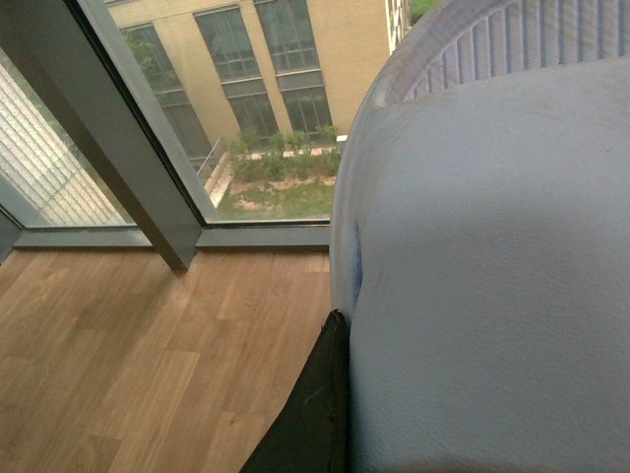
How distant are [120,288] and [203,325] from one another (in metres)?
0.374

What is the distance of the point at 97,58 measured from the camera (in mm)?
838

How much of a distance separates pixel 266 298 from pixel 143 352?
13.62 inches

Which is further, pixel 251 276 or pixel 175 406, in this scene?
pixel 251 276

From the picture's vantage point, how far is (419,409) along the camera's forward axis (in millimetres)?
71

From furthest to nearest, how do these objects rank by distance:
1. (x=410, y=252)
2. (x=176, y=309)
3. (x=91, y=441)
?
1. (x=176, y=309)
2. (x=91, y=441)
3. (x=410, y=252)

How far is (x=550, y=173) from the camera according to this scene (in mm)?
84

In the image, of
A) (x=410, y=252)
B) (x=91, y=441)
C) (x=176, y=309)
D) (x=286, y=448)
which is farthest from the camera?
(x=176, y=309)

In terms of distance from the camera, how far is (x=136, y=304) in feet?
3.773

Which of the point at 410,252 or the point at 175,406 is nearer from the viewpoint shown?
the point at 410,252

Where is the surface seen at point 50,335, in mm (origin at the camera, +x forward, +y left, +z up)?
(1145, 777, -274)

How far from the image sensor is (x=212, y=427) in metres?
0.824

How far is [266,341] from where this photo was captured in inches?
37.27

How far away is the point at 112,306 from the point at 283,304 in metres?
0.545

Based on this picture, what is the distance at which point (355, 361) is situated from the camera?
0.257 ft

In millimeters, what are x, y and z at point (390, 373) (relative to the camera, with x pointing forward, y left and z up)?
(74, -14, -25)

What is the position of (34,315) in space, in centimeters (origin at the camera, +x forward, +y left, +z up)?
(122.4, 88.0, -23.2)

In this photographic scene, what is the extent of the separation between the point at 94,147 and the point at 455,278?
978mm

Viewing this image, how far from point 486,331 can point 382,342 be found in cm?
1.9

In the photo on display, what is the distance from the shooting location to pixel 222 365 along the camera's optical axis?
927 mm

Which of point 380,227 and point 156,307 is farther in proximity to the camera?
point 156,307

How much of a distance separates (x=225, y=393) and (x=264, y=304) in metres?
0.247

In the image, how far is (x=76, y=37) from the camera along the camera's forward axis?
0.785 m
